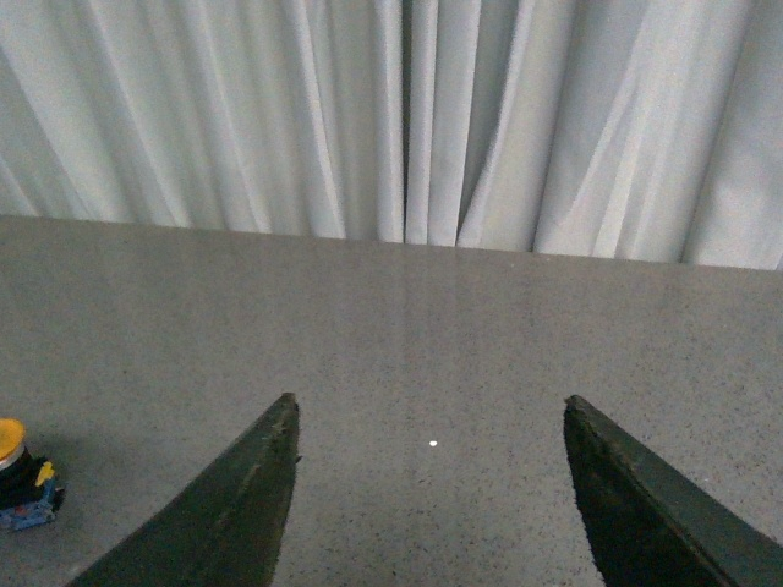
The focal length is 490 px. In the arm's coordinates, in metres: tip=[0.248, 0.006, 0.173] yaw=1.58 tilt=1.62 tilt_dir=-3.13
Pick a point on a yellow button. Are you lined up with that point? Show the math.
Yellow button: at (12, 428)
Going straight down, the gripper lands: below the image
Offset right in the image ≈ -0.264 m
Offset up in the image ≈ 0.166 m
Image right, in the arm's axes = (cos(yaw), sin(yaw)) = (cos(1.58), sin(1.58)) = (-0.009, 1.000)
Image up, in the arm's axes = (-sin(yaw), cos(yaw)) = (-1.000, -0.009)
Move = offset right * image right + offset up * image up = -0.264 * (-0.009, 1.000) + 0.166 * (-1.000, -0.009) = (-0.164, -0.265) m
Target = tip + move = (0.248, 0.006) + (-0.164, -0.265) = (0.084, -0.259) m
Length of the move = sqrt((-0.164)^2 + (-0.265)^2) = 0.312 m
Lined up (within 0.02 m)? 0.312 >= 0.02, so no
